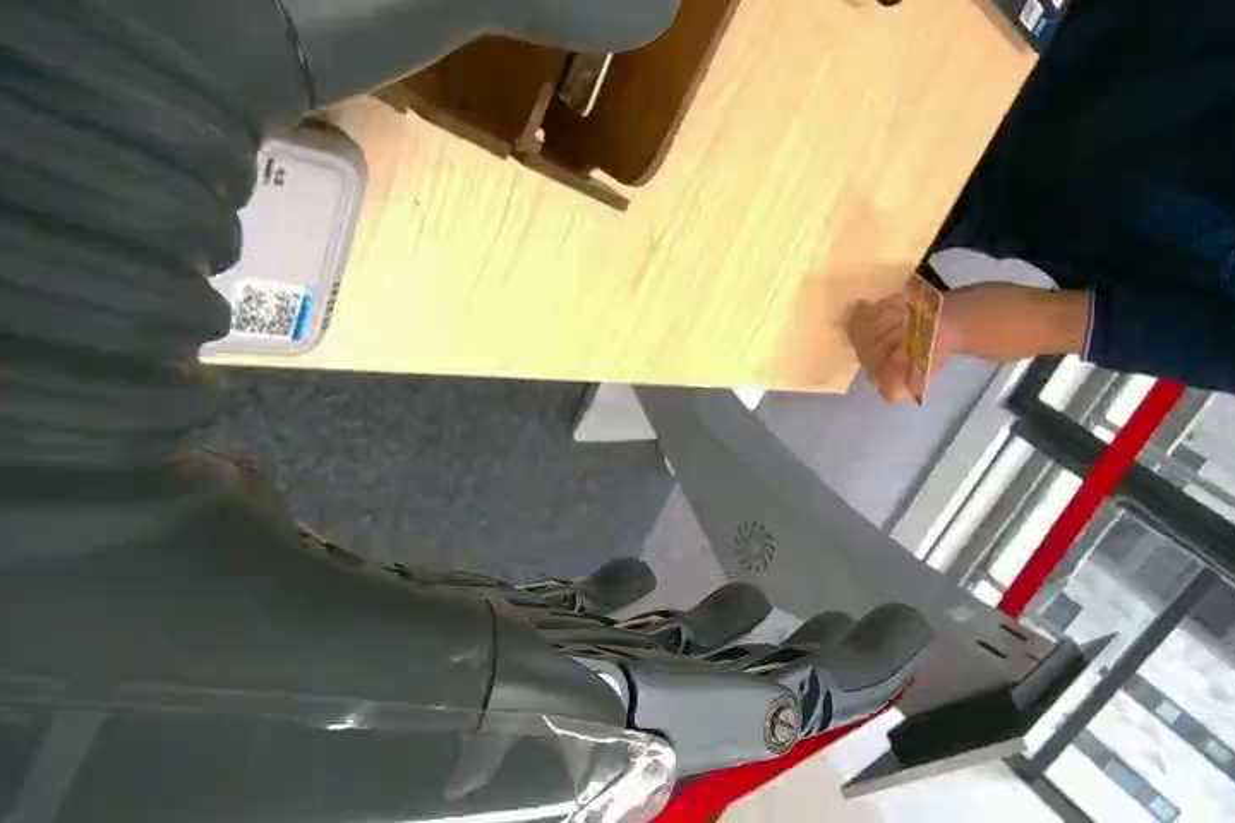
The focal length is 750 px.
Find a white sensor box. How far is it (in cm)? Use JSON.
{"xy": [282, 240], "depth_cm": 25.1}
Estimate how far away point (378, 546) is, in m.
1.468
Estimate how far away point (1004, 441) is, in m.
3.606
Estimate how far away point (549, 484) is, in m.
1.702
